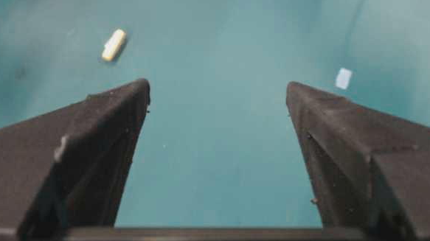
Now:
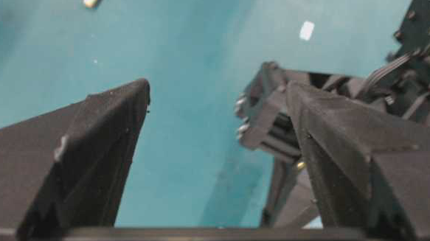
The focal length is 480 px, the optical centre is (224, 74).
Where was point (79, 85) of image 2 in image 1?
hidden
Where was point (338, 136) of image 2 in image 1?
on the gripper
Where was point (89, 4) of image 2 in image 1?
[108, 57]
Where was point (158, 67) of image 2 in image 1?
[182, 124]
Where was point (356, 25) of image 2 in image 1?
[397, 70]
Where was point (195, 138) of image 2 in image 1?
[223, 203]
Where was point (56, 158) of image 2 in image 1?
on the gripper
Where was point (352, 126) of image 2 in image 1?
on the gripper
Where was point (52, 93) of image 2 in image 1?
hidden
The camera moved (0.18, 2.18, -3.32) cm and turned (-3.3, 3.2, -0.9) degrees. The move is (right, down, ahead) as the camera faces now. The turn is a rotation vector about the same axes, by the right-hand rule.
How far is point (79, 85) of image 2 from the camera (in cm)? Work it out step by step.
Same point in image 1: hidden, so can't triangulate
Depth by eye ≈ 37.1 cm
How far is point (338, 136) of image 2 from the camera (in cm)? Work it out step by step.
Same point in image 1: it moves with the camera, so can't triangulate
Depth by eye ≈ 10.0 cm
